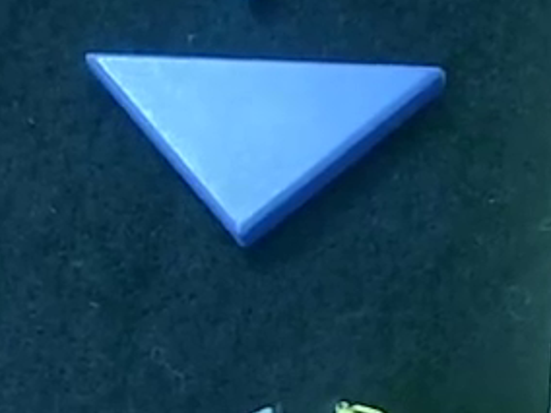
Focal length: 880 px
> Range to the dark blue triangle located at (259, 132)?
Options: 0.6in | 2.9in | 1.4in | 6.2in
6.2in
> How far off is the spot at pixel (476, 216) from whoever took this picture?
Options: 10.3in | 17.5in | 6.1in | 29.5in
6.1in
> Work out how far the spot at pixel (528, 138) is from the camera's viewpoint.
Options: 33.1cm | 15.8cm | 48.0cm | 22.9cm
15.8cm
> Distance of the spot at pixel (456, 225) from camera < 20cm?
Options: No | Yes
Yes
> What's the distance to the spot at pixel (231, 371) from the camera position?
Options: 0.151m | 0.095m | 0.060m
0.151m
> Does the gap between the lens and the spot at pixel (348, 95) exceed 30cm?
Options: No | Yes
No
